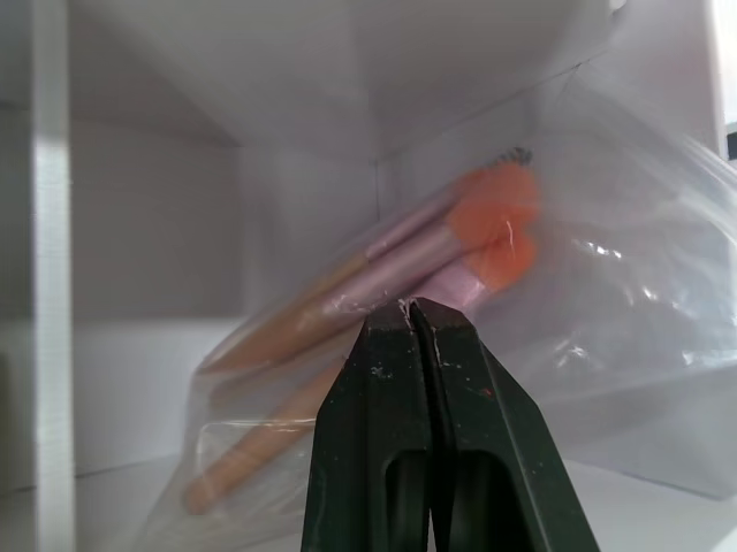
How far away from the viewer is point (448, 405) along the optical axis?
0.202 ft

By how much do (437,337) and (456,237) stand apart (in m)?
0.045

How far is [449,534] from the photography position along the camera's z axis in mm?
62

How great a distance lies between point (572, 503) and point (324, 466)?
0.031 m

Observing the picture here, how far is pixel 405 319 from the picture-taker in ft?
0.269

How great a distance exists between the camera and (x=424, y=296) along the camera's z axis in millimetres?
110

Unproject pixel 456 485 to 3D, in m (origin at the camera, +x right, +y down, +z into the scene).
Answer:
(0.011, 0.028, 0.058)

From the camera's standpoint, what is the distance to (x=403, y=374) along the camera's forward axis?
67 mm

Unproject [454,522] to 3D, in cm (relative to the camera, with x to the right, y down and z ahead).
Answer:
(1.1, 3.4, 6.1)

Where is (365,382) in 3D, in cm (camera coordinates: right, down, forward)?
(-0.1, 1.6, 6.6)

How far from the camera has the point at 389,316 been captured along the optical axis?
8.4 cm

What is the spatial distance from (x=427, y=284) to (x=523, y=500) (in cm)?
6.2

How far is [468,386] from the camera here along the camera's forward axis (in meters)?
0.064

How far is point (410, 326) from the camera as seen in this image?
0.260 feet

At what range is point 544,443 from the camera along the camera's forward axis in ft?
0.198
